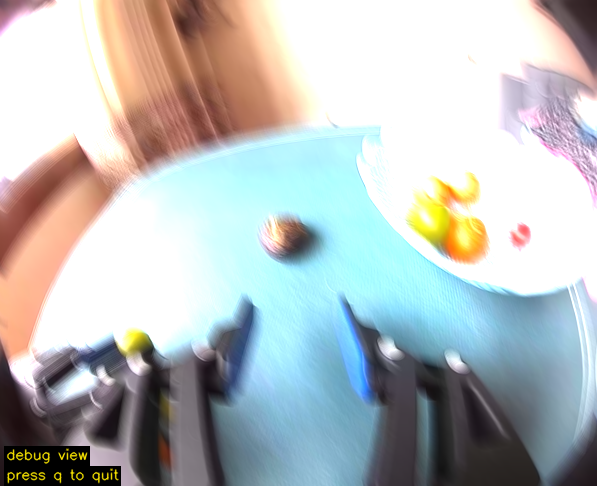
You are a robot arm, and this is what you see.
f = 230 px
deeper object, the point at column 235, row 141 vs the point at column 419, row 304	the point at column 235, row 141
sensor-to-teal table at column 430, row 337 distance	4.9 inches
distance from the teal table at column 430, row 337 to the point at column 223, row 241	8.1 inches
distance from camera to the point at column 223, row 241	9.2 inches
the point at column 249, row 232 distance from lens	9.2 inches
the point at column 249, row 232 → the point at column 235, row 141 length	13.0 inches
